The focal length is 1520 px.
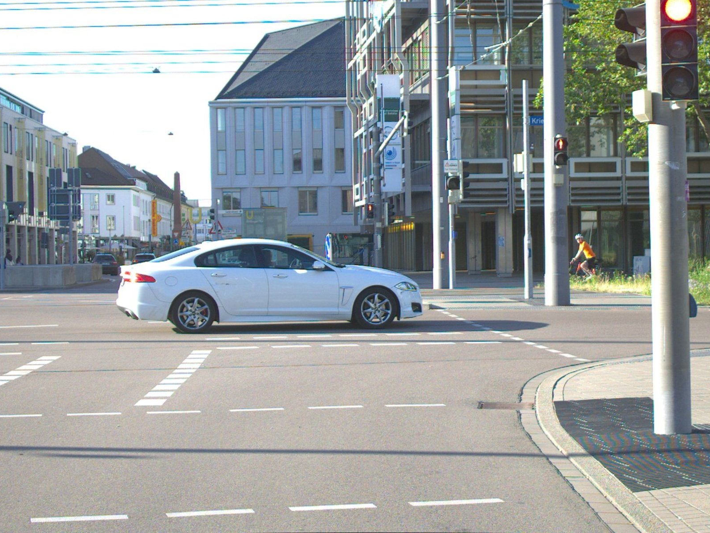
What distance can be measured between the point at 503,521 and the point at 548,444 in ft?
10.3

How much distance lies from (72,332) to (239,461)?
14243 mm

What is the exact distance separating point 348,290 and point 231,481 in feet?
48.0

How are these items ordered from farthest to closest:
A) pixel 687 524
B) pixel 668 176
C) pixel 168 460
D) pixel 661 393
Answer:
pixel 668 176
pixel 661 393
pixel 168 460
pixel 687 524

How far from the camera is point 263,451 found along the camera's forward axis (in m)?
10.9

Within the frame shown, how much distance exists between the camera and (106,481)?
945 cm

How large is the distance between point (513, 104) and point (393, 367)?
48.9 m

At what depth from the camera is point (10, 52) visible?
33.8 metres

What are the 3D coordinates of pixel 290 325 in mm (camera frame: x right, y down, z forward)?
(-1055, 958, 24973)

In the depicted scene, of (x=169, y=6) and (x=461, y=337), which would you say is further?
(x=169, y=6)

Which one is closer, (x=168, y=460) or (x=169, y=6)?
(x=168, y=460)

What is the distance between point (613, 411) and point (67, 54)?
22.9 meters

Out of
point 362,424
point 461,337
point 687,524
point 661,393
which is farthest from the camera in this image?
point 461,337

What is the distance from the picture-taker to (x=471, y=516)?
27.2ft

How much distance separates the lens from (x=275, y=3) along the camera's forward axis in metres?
34.3

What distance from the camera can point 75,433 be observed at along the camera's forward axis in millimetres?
11682

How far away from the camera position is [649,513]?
27.4 ft

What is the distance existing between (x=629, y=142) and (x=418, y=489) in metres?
59.6

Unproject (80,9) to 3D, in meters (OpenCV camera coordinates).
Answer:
(-6.19, -5.73, 34.26)

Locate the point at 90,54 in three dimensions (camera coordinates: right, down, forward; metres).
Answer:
(-5.85, -4.66, 33.70)

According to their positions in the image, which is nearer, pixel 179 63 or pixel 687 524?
pixel 687 524

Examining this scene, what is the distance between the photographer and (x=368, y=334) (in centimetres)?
2296

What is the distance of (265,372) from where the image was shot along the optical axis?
56.1 ft
